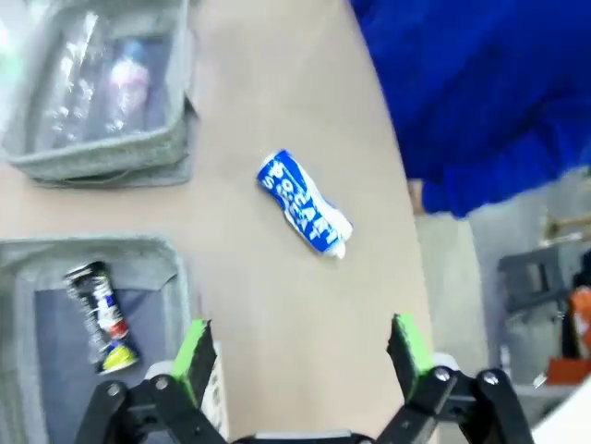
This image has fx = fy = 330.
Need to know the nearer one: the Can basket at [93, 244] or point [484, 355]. Can basket at [93, 244]
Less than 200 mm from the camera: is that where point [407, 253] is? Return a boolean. False
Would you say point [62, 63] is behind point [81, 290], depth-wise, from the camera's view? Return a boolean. True
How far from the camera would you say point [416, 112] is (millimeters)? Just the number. 513
